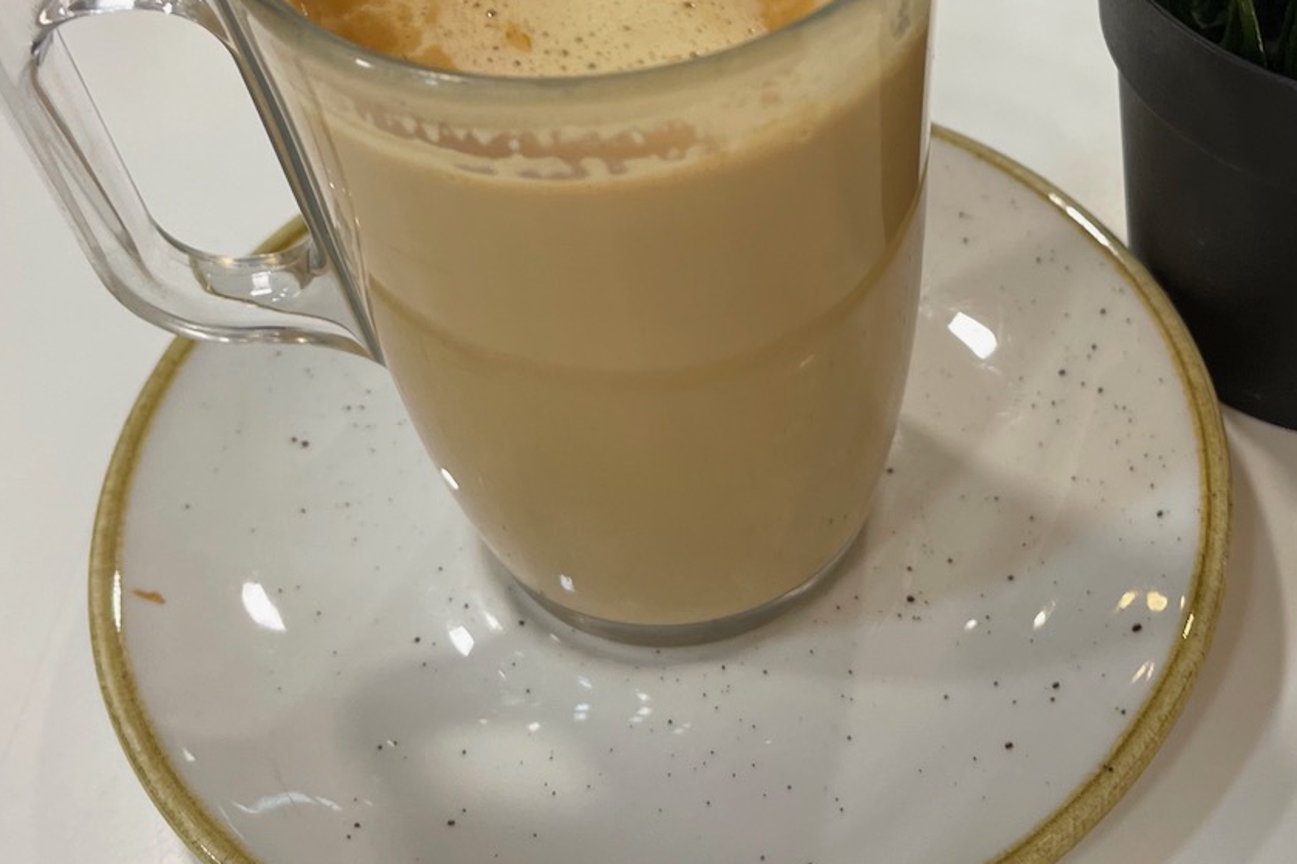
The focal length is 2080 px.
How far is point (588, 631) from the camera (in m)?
0.275
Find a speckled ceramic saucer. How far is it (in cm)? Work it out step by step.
Position in the image: (676, 755)
Endpoints: (138, 755), (1223, 551)
Apparent span = √((1223 - 138)² + (755 - 551)²) = 1104 px
Actual span ≈ 14.0 cm
Depth = focal length × actual span / apparent span = 2080 × 14.0 / 1104 = 26.4 cm
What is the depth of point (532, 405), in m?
0.247
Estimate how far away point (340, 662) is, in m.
0.268
